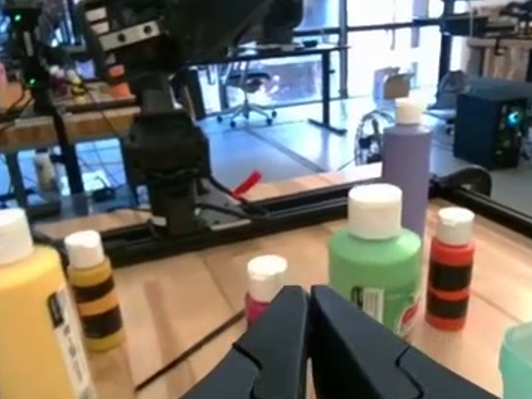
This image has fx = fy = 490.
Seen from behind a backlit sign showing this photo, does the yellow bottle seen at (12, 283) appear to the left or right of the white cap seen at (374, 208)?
right

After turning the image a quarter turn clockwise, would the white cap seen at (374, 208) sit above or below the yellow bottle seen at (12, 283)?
below

